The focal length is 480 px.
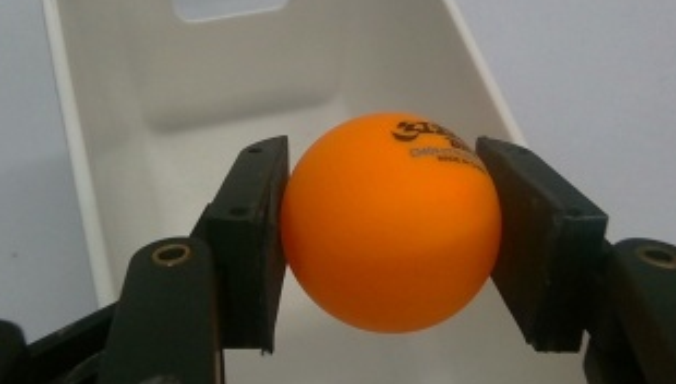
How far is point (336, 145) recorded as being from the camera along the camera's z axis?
0.089 meters

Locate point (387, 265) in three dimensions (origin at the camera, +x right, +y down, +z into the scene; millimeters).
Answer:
(8, 12, 81)

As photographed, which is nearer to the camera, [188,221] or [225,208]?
[225,208]

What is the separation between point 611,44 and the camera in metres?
0.265

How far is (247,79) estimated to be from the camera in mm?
196

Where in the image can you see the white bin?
(90, 73)

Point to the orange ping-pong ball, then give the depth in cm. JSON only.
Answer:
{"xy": [391, 221], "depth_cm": 8.0}

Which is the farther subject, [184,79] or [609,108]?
[609,108]

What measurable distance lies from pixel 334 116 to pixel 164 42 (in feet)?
0.276

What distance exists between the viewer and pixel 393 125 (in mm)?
90

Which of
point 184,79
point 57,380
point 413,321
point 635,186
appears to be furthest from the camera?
point 635,186

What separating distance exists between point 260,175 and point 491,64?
19.7 cm

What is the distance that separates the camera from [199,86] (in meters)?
0.191

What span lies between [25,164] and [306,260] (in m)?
0.173

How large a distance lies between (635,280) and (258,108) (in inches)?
6.80

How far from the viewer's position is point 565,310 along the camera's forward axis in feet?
0.257

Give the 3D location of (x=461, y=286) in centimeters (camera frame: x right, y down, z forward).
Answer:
(2.2, 1.7, 8.5)

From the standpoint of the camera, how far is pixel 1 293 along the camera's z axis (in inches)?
7.19

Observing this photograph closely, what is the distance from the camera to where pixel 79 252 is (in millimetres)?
192
